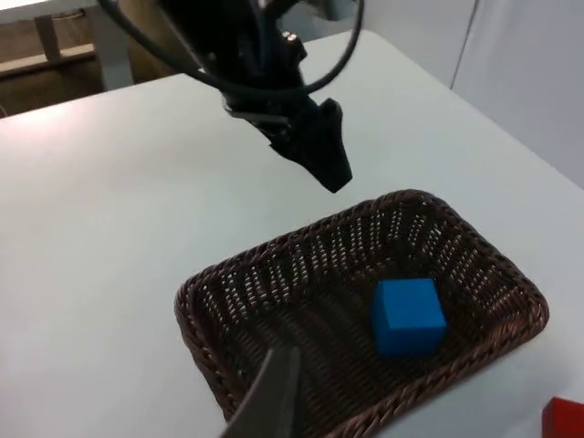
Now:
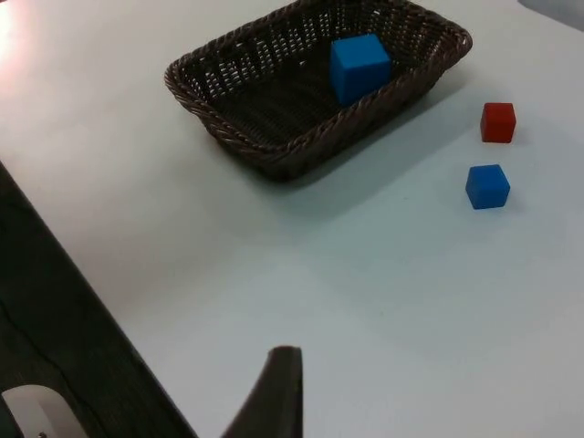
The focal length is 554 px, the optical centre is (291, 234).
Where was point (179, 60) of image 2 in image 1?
[197, 278]
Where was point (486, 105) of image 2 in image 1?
[554, 400]
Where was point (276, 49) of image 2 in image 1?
[313, 260]
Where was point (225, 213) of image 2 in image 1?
out of view
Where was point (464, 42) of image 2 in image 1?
[538, 313]
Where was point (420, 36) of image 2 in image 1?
[485, 279]
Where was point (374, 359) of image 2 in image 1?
out of view
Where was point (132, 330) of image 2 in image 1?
out of view
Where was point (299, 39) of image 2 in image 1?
[343, 249]
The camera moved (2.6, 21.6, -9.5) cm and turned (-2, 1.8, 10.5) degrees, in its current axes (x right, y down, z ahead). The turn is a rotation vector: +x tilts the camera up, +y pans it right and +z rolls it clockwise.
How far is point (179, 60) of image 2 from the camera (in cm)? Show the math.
Same point in image 1: (197, 278)
Lens distortion: small
Corrected for the turn = (197, 278) rotated by (2, -1.8, -10.5) degrees = (187, 277)
Shift in y = 277 − 60 = 217 px
Pixels from centre = 277 − 234 = 43 px
Depth = (focal length × move down − pixels from centre × move ahead) / shift = (554 × 21.6 − 43 × (-9.5)) / 217 = (11966.4 − (-408.5)) / 217 = 12374.9 / 217 = 57.0 cm
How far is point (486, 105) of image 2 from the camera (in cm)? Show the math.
Same point in image 1: (554, 400)
Lens distortion: small
Corrected for the turn = (554, 400) rotated by (2, -1.8, -10.5) degrees = (554, 329)
Shift in y = 329 − 105 = 224 px
Pixels from centre = 329 − 234 = 95 px
Depth = (focal length × move down − pixels from centre × move ahead) / shift = (554 × 21.6 − 95 × (-9.5)) / 224 = (11966.4 − (-902.5)) / 224 = 12868.9 / 224 = 57.5 cm
